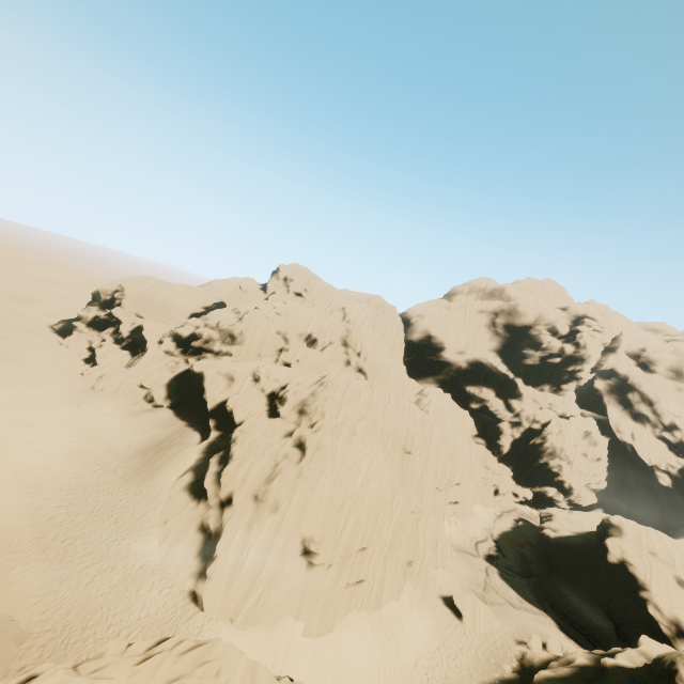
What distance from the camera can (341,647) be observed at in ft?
75.8

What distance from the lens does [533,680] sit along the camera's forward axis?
23.9m

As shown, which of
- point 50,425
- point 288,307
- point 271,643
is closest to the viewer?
point 271,643

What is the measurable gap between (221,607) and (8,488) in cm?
1751

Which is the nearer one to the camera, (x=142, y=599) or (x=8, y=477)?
(x=142, y=599)

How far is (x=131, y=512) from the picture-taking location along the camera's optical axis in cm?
2628

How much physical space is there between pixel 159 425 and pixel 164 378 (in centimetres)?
1051

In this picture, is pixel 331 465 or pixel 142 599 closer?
pixel 142 599

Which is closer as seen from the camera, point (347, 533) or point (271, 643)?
point (271, 643)

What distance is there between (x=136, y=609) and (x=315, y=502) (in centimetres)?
1216

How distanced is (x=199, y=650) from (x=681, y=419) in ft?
296

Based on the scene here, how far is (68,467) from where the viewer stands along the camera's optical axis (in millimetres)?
29062

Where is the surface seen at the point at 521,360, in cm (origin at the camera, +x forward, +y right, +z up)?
(6588, 3448, -360)

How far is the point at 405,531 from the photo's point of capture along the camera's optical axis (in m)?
33.9

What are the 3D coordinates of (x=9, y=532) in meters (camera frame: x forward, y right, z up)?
(21.47, -20.90, -11.98)

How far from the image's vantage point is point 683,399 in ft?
227

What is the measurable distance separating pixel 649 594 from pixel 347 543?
1213 inches

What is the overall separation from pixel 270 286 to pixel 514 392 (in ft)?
165

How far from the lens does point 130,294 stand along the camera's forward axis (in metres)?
63.8

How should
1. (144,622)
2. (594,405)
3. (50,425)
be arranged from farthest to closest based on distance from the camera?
(594,405), (50,425), (144,622)

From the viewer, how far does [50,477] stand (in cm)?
2712

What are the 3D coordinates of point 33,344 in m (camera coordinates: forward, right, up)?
(55.09, -49.67, -0.43)

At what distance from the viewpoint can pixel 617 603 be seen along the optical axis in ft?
119
